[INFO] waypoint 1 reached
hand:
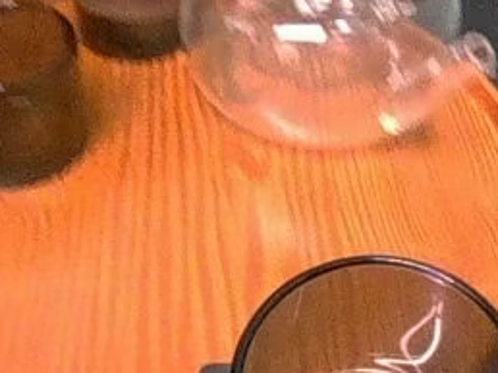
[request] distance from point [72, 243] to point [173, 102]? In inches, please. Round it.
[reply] 4 inches
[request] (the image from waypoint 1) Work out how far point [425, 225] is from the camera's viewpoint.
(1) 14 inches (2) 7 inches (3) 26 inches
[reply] 1
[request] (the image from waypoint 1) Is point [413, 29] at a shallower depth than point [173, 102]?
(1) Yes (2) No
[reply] 1
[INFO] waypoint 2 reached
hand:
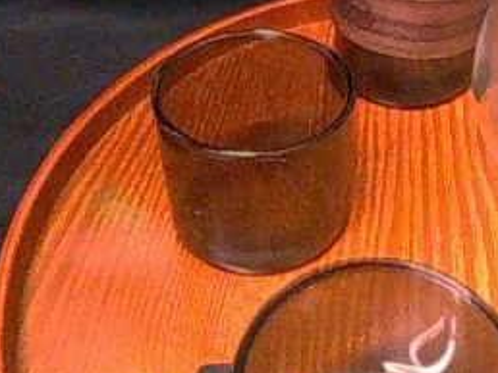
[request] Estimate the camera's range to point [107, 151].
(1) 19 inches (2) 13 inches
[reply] 2
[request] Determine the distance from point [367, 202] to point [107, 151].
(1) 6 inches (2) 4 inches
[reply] 2
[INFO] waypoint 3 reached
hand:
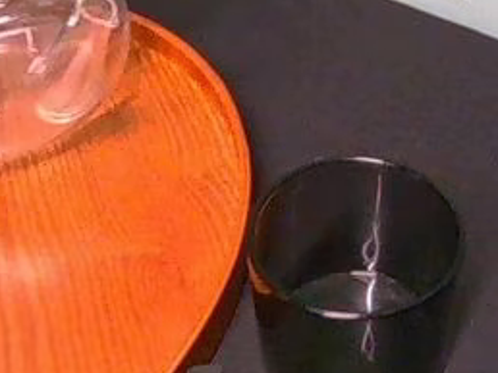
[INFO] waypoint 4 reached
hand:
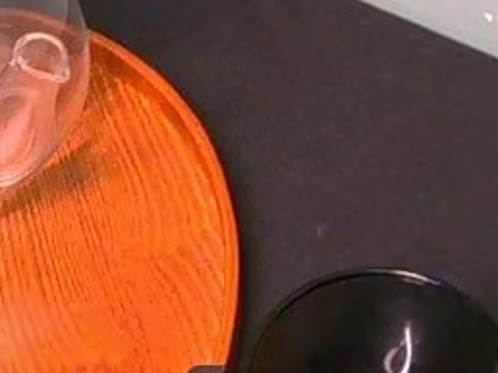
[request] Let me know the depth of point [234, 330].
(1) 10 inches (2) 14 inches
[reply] 1
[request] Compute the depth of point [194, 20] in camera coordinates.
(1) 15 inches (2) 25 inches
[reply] 1
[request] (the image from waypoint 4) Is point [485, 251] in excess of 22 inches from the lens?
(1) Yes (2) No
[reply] 2
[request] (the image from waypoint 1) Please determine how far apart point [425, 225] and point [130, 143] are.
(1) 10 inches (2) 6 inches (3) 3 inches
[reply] 2
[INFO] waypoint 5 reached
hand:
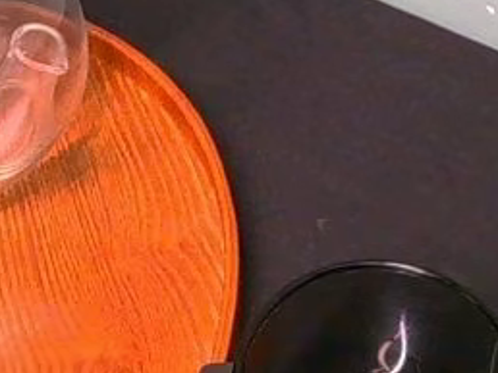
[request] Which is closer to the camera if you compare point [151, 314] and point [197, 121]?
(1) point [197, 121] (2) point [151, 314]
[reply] 2
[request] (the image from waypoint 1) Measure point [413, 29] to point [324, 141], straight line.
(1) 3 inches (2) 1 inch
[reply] 1
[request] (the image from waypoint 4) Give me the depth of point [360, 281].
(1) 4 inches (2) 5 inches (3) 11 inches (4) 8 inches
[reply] 4
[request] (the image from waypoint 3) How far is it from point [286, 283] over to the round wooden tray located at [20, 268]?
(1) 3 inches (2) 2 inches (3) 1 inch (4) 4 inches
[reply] 4
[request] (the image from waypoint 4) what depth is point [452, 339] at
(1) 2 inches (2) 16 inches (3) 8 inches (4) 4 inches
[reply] 3
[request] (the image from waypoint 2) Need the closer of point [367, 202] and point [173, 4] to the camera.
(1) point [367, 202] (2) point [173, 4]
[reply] 1
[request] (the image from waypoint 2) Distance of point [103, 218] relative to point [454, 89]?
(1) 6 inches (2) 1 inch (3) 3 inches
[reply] 1
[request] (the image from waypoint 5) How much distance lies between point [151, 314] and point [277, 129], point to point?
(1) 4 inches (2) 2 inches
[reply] 1
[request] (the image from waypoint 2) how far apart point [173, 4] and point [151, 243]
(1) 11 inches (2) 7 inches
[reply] 2
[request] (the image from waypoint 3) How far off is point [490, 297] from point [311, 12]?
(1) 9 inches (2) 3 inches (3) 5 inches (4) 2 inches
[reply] 1
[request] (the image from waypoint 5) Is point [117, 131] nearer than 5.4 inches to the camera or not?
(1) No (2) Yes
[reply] 1
